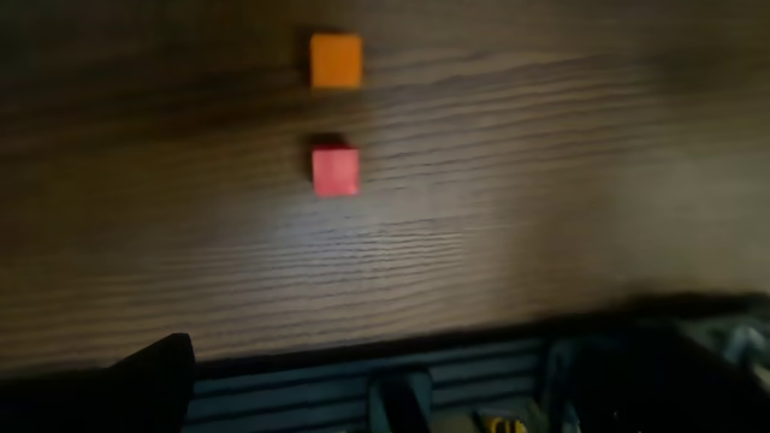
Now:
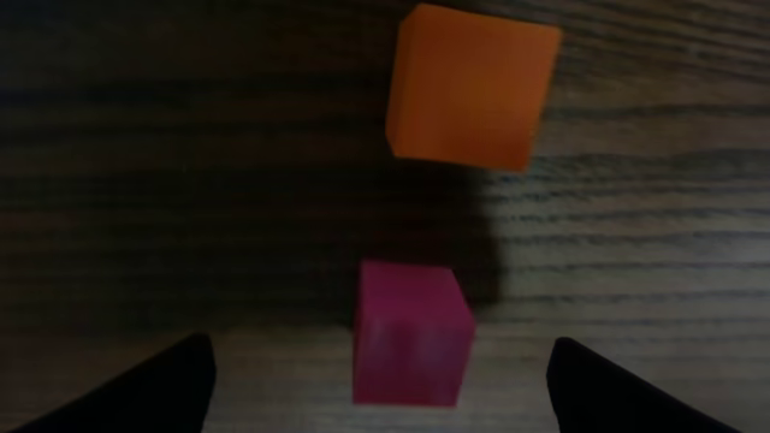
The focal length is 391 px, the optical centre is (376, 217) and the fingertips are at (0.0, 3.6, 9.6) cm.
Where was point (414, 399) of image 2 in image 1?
[341, 192]
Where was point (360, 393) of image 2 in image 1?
[318, 192]
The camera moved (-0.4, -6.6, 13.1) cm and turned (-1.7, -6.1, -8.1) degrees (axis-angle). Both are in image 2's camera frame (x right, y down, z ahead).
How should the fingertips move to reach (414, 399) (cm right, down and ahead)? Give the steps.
Match in image 1: (341, 192)
Lens distortion: small
Without the rotation = (341, 192) rotated by (1.7, 6.1, 8.1) degrees = (387, 179)
Shift in y = 179 - 399 = -220 px
Pixels from centre = 179 - 217 = -38 px
Depth = (focal length * move down - pixels from centre * move ahead) / shift = (391 * (-6.6) - (-38) * 13.1) / (-220) = (-2580.6 - (-497.8)) / (-220) = -2082.8 / (-220) = 9.5 cm
Right of the camera = (x - centre x) * depth / focal length = (414 - 376) * 9.5 / 391 = 0.9 cm
Down from the camera = (y - centre y) * depth / focal length = (399 - 217) * 9.5 / 391 = 4.4 cm
Offset = (right, down, depth) - fingertips = (0.9, 4.4, 9.5) - (0.0, 3.6, 9.6) = (0.9, 0.8, -0.1) cm
If I closed now, would that point be between the fingertips? yes
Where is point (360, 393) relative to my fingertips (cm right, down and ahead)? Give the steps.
Match in image 1: (318, 192)
Lens distortion: small
Without the rotation = (318, 192) rotated by (1.7, 6.1, 8.1) degrees = (365, 176)
Shift in y = 176 - 393 = -217 px
Pixels from centre = 176 - 217 = -41 px
Depth = (focal length * move down - pixels from centre * move ahead) / shift = (391 * (-6.6) - (-41) * 13.1) / (-217) = (-2580.6 - (-537.1)) / (-217) = -2043.5 / (-217) = 9.4 cm
Right of the camera = (x - centre x) * depth / focal length = (360 - 376) * 9.4 / 391 = -0.4 cm
Down from the camera = (y - centre y) * depth / focal length = (393 - 217) * 9.4 / 391 = 4.2 cm
Offset = (right, down, depth) - fingertips = (-0.4, 4.2, 9.4) - (0.0, 3.6, 9.6) = (-0.4, 0.6, -0.2) cm
If I closed now, would that point be between the fingertips? yes
